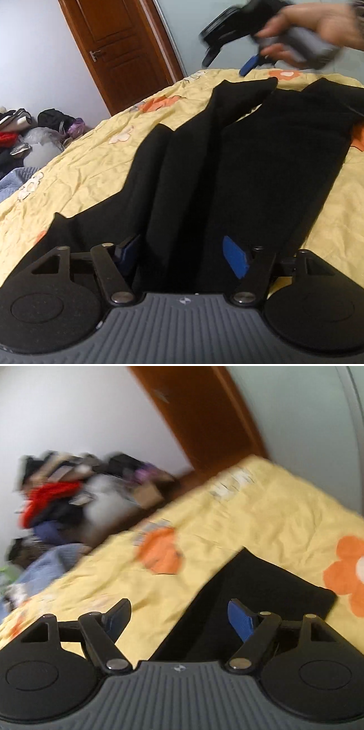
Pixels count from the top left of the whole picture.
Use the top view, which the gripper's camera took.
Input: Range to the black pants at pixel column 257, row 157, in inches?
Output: Its depth is about 8.6 in.
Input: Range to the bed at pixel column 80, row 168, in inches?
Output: Its depth is about 14.8 in.
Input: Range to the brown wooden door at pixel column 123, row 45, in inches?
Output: Its depth is about 78.9 in.
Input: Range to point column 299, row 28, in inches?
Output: Its depth is about 5.6 in.
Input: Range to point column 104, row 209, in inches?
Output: Its depth is about 9.4 in.
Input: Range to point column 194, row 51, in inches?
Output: Its depth is about 42.8 in.
